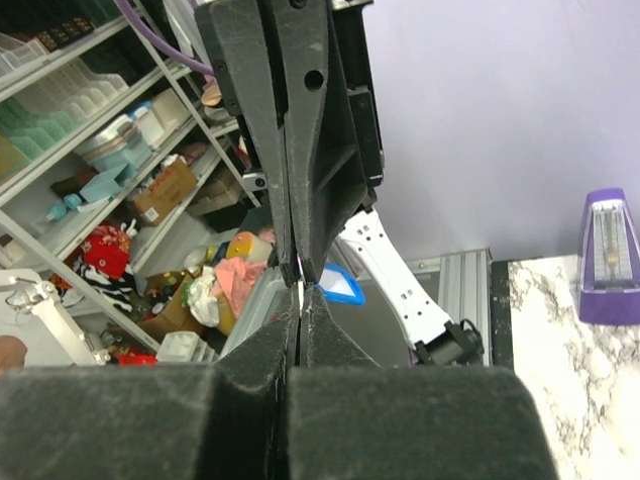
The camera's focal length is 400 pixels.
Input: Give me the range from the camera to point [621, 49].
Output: ~49.5 cm
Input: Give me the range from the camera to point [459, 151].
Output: ~65.2 cm
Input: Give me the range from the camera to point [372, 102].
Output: ~19.2 cm
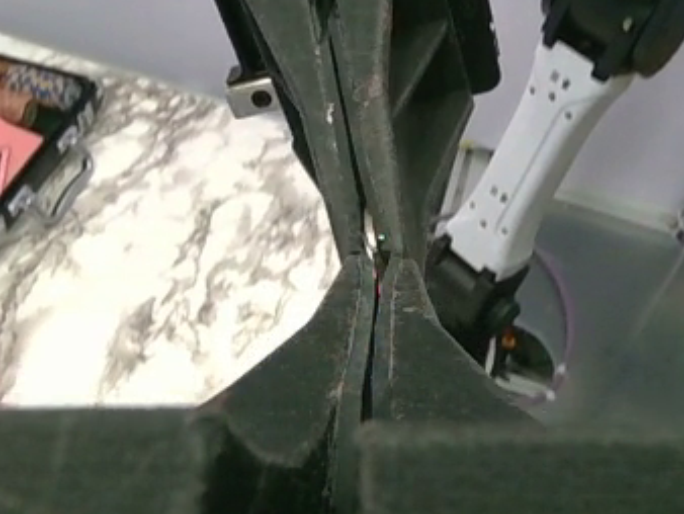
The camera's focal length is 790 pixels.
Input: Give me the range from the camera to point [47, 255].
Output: ~77.8 cm
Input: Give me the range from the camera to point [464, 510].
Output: ~3.2 cm
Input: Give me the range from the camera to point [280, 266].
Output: ~81.2 cm
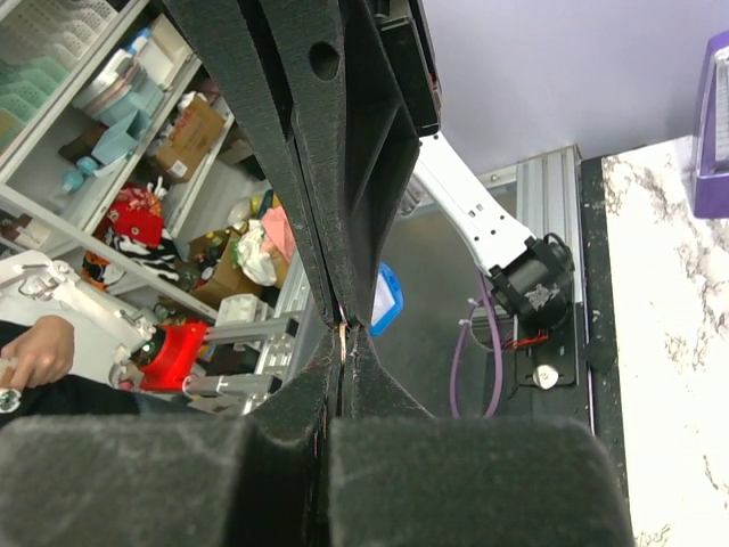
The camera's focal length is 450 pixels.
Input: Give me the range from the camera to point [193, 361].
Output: ~94.6 cm
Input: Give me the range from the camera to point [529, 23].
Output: ~55.8 cm
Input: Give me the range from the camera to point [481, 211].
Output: ~48.4 cm
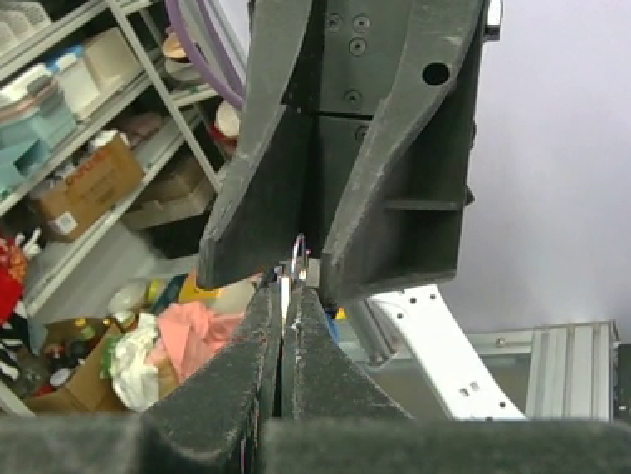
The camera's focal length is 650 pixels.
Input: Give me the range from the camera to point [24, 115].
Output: ~204.2 cm
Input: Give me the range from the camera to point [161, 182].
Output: ~277.0 cm
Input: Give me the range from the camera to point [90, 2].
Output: ~240.5 cm
